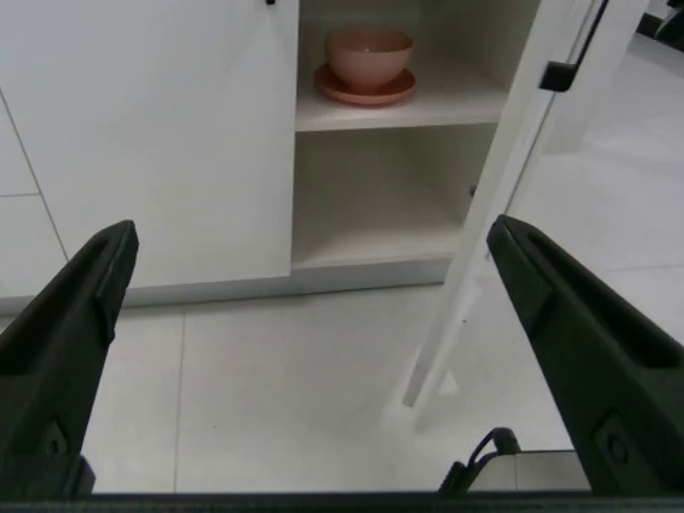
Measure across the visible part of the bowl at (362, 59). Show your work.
Real span ≈ 12.6 cm
Opposite edges: (328, 59), (408, 59)
Span in pixels = 408 - 328 = 80 px
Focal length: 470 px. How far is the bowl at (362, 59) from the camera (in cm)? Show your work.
Depth = focal length · real span / span in pixels = 470 · 12.6 / 80 = 74.0 cm
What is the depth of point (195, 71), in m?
0.604
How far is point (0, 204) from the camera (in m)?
0.717
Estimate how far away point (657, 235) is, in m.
1.179
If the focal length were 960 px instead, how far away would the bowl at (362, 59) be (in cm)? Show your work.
Depth = focal length · real span / span in pixels = 960 · 12.6 / 80 = 151.2 cm
